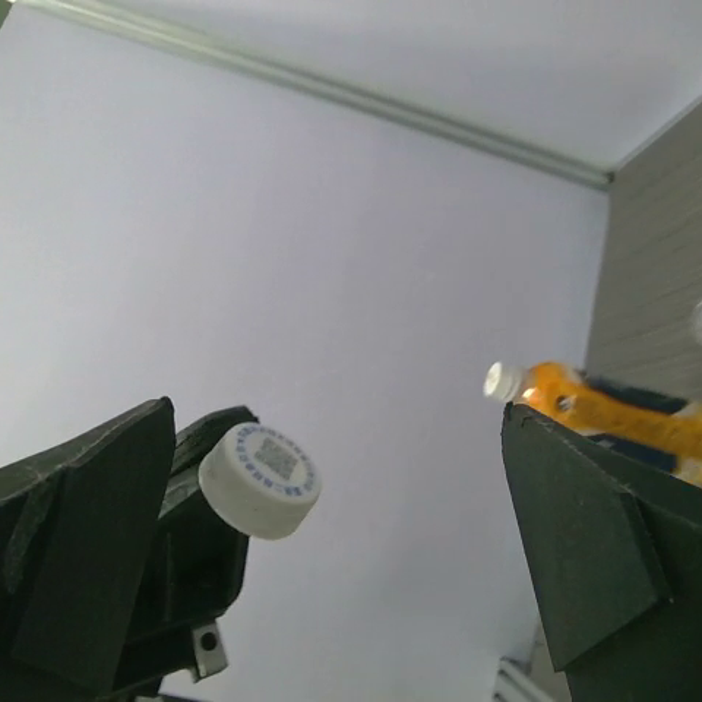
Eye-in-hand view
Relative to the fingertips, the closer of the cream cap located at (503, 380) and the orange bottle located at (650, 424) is the cream cap.
